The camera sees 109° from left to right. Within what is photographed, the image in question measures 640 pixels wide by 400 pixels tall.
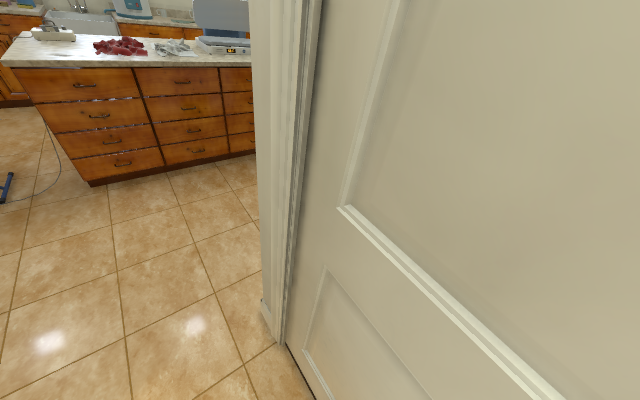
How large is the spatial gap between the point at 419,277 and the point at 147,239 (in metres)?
1.76

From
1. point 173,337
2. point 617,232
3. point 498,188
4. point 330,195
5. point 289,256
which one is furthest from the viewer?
point 173,337

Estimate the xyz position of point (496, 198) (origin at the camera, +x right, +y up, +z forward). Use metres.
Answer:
(0.170, 0.001, 0.223)

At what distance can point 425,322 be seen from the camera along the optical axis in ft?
1.13

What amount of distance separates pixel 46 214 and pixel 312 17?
2.26 metres

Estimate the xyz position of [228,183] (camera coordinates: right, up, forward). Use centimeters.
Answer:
(-82.4, 14.9, 207.7)

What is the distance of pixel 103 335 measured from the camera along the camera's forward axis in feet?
3.62

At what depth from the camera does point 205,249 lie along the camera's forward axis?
1.53 metres

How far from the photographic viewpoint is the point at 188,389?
1.00 metres

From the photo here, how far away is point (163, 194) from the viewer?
73.29 inches

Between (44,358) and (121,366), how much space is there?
328 mm

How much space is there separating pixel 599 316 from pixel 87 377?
160.0cm

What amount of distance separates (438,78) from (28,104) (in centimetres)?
426.0

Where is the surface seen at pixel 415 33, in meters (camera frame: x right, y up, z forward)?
(0.100, 0.175, 0.243)

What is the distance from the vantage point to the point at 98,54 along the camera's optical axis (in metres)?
1.45

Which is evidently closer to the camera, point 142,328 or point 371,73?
point 371,73

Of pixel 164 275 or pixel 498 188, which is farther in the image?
pixel 164 275

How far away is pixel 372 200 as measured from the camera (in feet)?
1.18

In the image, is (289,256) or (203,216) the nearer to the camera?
(289,256)

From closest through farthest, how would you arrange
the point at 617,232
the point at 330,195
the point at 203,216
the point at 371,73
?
the point at 617,232, the point at 371,73, the point at 330,195, the point at 203,216

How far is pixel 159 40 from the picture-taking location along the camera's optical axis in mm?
2003

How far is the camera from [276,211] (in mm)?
610

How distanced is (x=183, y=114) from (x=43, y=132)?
1726 millimetres
